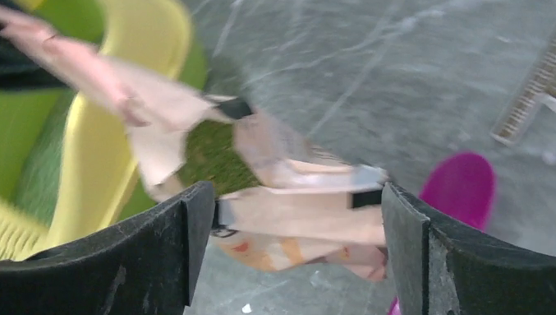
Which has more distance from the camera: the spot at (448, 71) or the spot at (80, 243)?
spot at (448, 71)

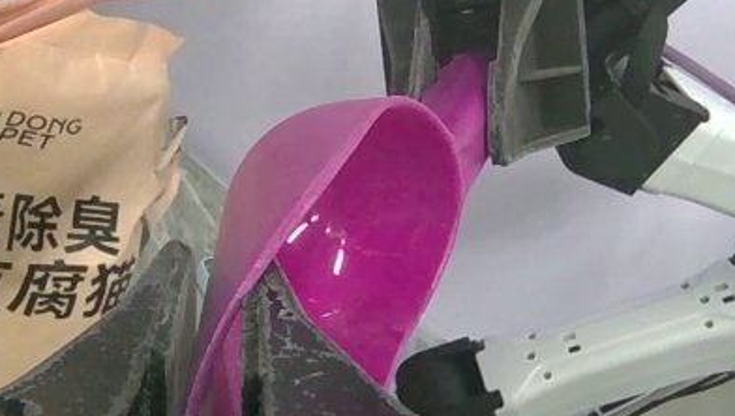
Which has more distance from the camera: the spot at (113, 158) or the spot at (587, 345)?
spot at (587, 345)

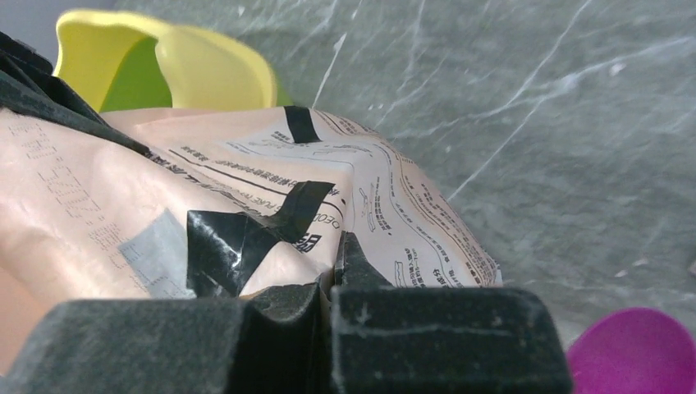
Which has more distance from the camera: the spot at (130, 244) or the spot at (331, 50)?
spot at (331, 50)

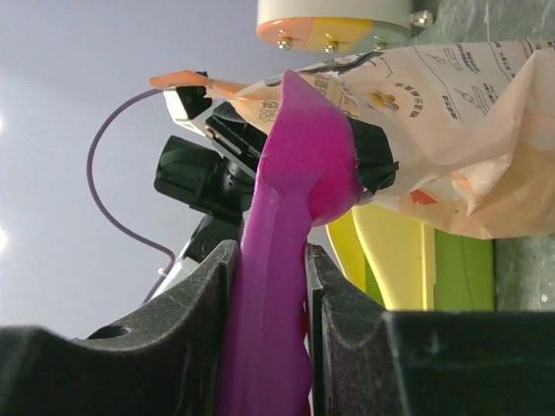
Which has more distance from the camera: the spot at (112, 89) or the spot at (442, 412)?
spot at (112, 89)

